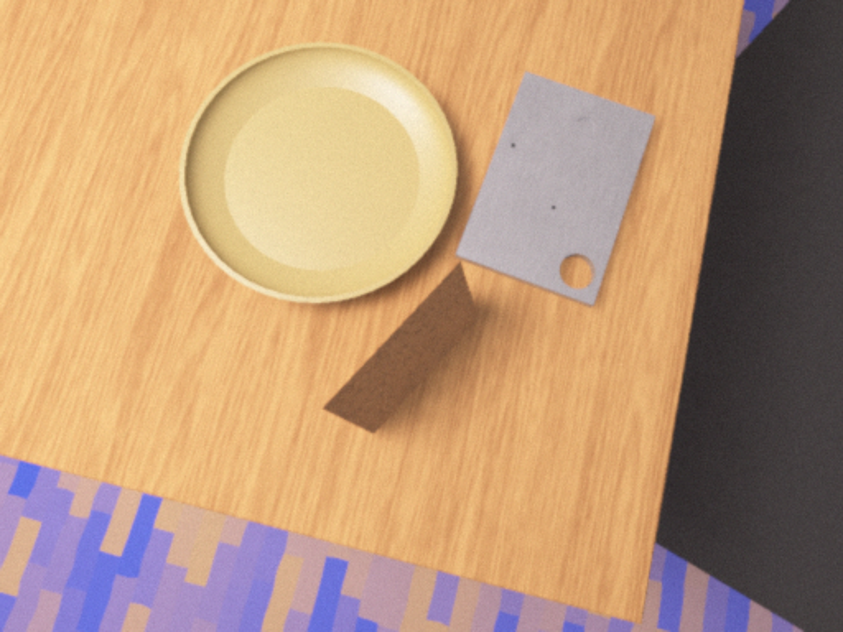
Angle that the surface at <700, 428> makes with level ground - 90°
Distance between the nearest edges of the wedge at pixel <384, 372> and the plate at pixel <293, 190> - 1.5 inches
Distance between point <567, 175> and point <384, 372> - 10.4 inches
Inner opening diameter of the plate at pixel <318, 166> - 9.7 inches
